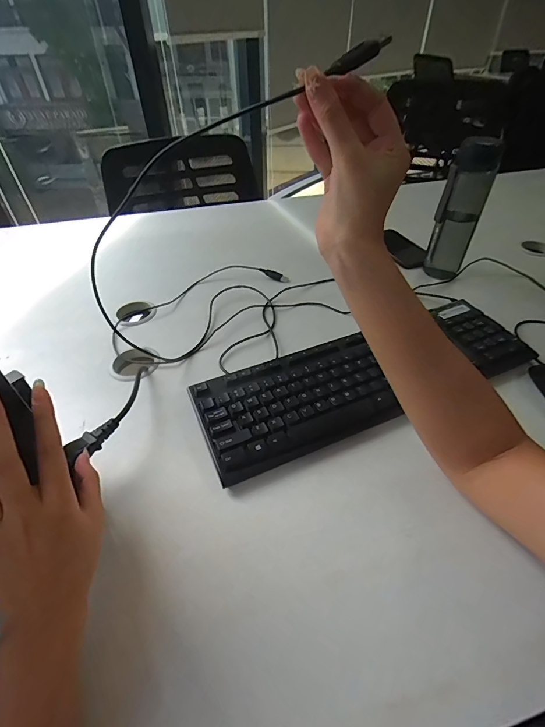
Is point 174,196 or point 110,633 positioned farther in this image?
point 174,196

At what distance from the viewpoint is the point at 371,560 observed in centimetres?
31.7

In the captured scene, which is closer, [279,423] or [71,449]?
[71,449]

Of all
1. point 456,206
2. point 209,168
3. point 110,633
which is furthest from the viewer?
point 209,168

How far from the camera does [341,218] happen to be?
0.253 meters

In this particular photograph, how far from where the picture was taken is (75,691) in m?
0.229

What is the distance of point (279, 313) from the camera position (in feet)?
1.888

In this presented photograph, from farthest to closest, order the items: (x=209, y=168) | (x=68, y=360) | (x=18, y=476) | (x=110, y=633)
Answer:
1. (x=209, y=168)
2. (x=68, y=360)
3. (x=110, y=633)
4. (x=18, y=476)

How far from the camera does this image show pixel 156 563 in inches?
12.25

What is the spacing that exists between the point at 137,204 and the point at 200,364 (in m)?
0.851

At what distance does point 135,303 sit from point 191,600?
0.450 meters

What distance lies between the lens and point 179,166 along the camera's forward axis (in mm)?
1048

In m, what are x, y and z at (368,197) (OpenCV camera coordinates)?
(0.066, -0.115, 0.244)

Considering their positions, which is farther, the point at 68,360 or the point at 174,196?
the point at 174,196

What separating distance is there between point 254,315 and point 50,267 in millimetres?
483

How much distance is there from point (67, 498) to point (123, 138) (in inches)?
89.70

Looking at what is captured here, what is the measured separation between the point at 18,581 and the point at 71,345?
376 millimetres

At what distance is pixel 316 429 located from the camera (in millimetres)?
386

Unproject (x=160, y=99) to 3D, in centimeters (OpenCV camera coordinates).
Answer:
(-51.3, -121.6, 162.8)

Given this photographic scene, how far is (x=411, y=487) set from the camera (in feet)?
1.168

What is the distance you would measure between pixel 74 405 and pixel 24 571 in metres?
0.249

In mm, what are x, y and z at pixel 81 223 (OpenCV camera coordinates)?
(-448, -328, 829)

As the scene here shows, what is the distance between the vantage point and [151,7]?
4.878ft
